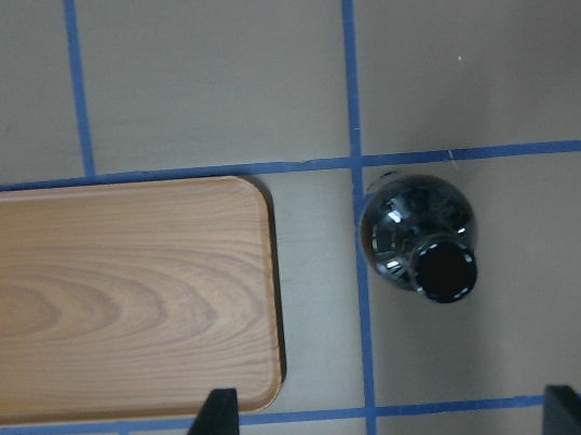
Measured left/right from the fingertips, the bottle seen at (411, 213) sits 2.4 cm to the right.
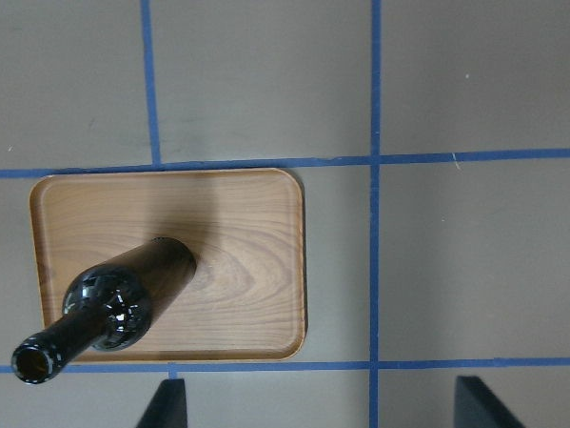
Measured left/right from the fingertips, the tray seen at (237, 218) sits 6.4 cm to the left.
